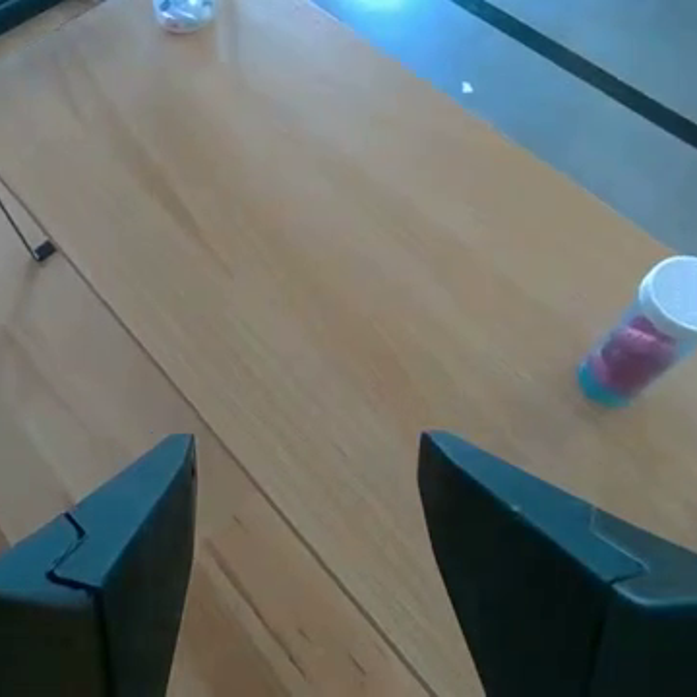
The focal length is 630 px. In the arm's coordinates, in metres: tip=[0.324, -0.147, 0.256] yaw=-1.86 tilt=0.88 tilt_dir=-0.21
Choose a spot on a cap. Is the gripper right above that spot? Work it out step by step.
Cap: at (692, 301)
Going straight down, the gripper lands at: (319, 626)
Gap right in the image ≈ 0.114 m
Gap up in the image ≈ 0.067 m
Image right, in the arm's axes = (cos(yaw), sin(yaw)) = (cos(-1.86), sin(-1.86)) = (-0.285, -0.958)
Image up, in the arm's axes = (-sin(yaw), cos(yaw)) = (0.958, -0.285)
Move = gap right · image right + gap up · image up = 0.114 · (-0.285, -0.958) + 0.067 · (0.958, -0.285) = (0.032, -0.128) m
New position = tip + move = (0.324, -0.147) + (0.032, -0.128) = (0.356, -0.275) m
Length of the move = √(0.032² + (-0.128)²) = 0.132 m
Lined up (within 0.02 m)? 0.132 ≥ 0.02, so no
